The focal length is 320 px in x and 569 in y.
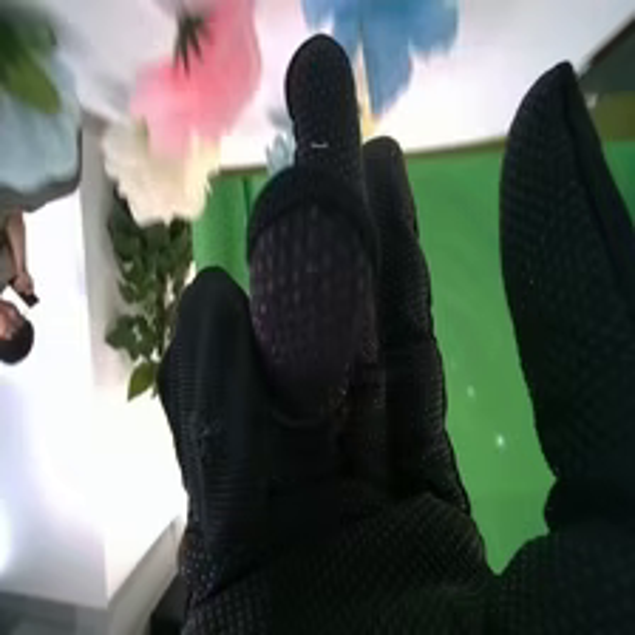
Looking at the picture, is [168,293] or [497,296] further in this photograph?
[168,293]

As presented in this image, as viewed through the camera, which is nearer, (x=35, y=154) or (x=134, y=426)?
(x=35, y=154)

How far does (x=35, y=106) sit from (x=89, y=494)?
3.109 m

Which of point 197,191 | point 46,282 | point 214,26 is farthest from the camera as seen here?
point 46,282

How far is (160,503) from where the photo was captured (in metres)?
3.134

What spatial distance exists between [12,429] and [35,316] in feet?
1.879

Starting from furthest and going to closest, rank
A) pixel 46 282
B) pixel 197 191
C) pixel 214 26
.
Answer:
1. pixel 46 282
2. pixel 197 191
3. pixel 214 26

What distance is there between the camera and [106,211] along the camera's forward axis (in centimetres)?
262.0

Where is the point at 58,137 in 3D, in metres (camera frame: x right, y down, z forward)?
(-0.109, -0.042, 0.132)

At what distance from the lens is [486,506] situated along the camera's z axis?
1.205 m

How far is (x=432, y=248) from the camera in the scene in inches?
44.66

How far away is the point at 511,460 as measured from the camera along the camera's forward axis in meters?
1.185

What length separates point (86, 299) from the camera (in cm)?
247.1

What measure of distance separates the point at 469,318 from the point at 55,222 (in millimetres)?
2927

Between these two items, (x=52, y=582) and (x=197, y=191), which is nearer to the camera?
(x=197, y=191)

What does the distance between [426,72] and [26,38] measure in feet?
0.601

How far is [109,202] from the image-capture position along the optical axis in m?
2.645

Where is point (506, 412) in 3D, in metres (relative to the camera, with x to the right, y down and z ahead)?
(0.684, 0.202, 1.174)

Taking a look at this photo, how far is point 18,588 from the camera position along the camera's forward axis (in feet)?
8.679

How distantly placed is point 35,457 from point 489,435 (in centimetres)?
326.2

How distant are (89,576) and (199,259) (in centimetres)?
228.2

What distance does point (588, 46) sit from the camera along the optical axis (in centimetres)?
16.1

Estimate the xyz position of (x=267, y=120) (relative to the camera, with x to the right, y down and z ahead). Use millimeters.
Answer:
(-37, -78, 226)
